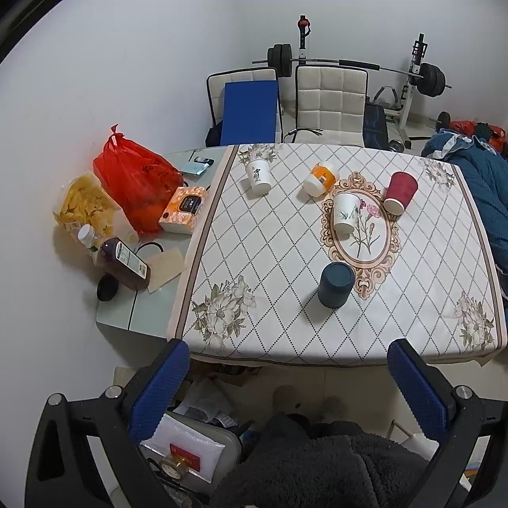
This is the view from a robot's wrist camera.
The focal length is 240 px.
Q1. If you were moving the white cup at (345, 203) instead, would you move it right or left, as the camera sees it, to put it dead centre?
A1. left

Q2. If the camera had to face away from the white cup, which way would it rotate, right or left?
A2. left

